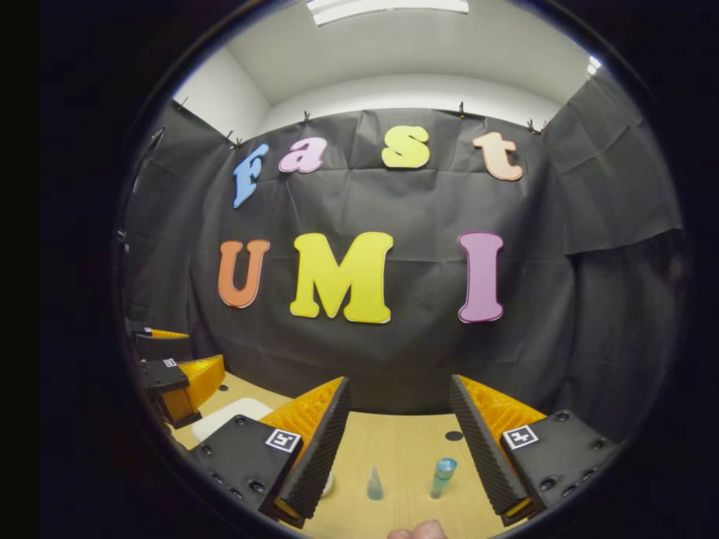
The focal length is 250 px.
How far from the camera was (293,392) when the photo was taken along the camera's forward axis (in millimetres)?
850

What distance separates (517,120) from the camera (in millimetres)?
849

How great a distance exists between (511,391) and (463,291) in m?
0.471

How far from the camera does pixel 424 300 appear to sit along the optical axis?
0.762m

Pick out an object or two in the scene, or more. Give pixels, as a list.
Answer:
- capped blue bottle (441, 476)
- small pointed vial (374, 484)
- white jar (327, 486)

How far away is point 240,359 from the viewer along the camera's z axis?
37.52 inches

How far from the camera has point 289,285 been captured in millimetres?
900

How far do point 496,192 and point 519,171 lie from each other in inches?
7.13

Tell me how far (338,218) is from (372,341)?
1.636 ft

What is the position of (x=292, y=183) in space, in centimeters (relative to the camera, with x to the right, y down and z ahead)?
(-28.7, -41.0, 94.6)

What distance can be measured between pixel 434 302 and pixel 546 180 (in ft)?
2.515

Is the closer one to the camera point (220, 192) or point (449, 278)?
point (449, 278)

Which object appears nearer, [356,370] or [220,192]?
[356,370]

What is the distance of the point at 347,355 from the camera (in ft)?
2.628

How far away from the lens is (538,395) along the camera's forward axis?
627mm

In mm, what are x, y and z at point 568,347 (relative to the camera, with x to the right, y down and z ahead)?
(792, 324, 640)

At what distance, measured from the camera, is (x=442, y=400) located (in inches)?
28.45
